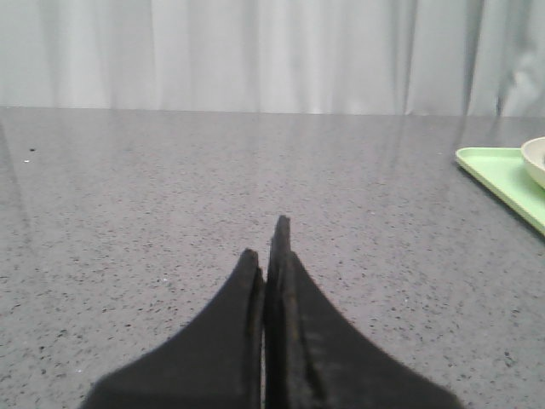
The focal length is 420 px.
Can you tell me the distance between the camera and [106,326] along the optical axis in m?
0.234

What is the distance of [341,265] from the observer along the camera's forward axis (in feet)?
0.960

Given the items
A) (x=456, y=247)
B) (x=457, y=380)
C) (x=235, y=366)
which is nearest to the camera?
(x=235, y=366)

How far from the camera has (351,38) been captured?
2.280 ft

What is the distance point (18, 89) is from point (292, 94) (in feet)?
1.577

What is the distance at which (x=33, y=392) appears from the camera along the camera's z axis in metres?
0.193

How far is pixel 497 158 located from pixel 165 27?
53.4 cm

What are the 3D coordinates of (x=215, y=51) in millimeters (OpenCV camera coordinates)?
(-98, -225, 705)

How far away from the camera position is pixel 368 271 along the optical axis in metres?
0.286

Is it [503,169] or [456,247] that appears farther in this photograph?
[503,169]

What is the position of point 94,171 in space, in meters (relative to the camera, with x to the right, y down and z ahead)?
(-0.195, -0.015, 0.460)

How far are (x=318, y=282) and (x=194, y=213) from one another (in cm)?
14.2

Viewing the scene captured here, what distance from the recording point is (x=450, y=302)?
25.6cm

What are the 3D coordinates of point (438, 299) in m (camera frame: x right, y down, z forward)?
(0.102, 0.070, 0.259)

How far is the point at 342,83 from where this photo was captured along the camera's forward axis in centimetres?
72.3

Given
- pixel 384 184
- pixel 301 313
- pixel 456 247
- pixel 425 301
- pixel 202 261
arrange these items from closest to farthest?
pixel 301 313
pixel 425 301
pixel 202 261
pixel 456 247
pixel 384 184

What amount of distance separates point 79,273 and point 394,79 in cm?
60.4

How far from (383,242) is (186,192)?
0.193 metres

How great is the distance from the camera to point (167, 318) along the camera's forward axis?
9.45 inches

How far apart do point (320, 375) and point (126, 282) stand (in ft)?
0.771

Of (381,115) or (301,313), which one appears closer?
(301,313)

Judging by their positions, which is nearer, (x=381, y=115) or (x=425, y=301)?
(x=425, y=301)

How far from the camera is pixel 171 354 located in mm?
67
